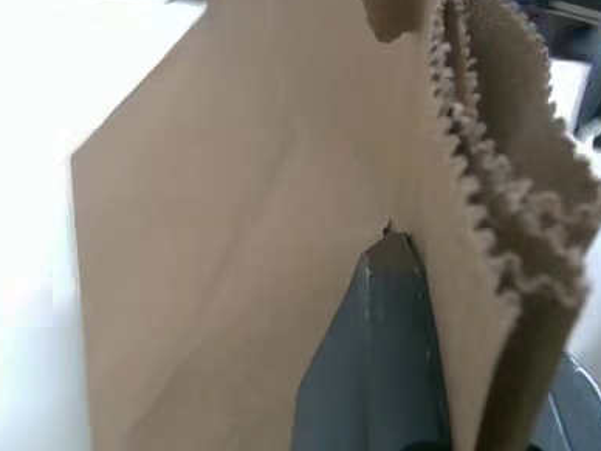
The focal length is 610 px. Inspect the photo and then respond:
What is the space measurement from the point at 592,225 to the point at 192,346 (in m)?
0.085

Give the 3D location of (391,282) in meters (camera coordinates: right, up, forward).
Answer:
(0.011, -0.007, 0.072)

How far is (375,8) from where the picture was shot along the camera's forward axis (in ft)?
0.284

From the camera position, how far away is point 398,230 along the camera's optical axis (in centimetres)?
8.8

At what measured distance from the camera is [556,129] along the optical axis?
0.210ft

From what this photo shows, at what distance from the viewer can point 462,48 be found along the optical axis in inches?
2.75

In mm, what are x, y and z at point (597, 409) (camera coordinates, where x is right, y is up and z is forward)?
(32, -20, 64)

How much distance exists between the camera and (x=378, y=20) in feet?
0.287

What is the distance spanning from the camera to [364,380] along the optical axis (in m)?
0.062

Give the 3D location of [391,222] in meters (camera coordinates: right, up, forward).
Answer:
(0.014, 0.000, 0.092)

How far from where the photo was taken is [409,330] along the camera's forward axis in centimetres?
6.6

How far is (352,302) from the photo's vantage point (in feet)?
0.235

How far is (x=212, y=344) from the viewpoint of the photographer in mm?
119
